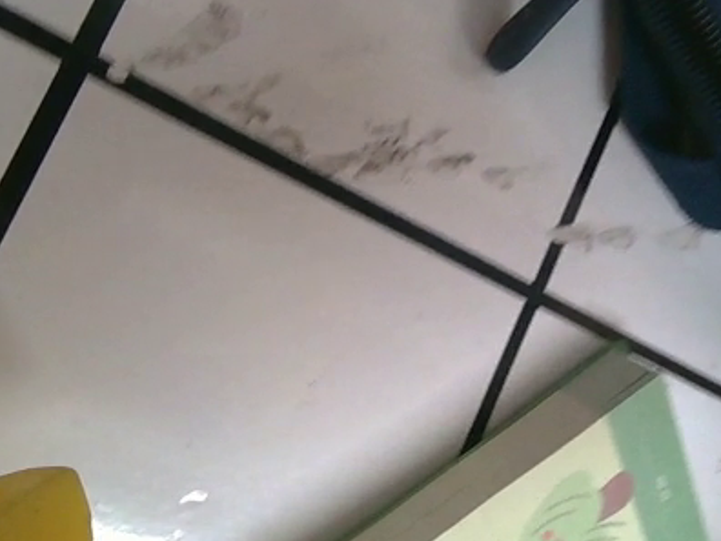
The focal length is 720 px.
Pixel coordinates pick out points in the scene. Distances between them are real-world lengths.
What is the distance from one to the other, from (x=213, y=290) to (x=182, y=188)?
18 mm

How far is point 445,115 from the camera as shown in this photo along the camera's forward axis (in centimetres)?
14.0

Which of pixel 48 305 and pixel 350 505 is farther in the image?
pixel 350 505

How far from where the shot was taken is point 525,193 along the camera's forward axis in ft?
0.494

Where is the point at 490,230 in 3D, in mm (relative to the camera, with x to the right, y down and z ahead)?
(27, -8, 148)

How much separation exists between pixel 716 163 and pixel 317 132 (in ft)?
0.280

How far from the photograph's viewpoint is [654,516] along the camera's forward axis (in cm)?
15.7

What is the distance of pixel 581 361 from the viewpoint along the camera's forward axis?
0.536 feet

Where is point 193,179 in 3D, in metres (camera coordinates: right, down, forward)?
(-0.028, -0.015, 0.124)

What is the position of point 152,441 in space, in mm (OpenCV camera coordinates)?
(-36, 29, 128)

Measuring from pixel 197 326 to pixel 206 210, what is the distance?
0.020m

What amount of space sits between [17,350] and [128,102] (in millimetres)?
43

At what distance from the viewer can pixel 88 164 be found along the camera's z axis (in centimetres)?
11.7

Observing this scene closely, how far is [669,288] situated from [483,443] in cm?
6.2

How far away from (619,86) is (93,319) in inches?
4.62

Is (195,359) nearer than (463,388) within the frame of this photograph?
Yes

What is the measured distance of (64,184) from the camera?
0.116m

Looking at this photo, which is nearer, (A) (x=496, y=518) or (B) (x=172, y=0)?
(B) (x=172, y=0)

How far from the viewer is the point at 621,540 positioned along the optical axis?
0.505 ft

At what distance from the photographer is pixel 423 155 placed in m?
0.140

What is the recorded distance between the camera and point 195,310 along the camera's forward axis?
12.7 centimetres
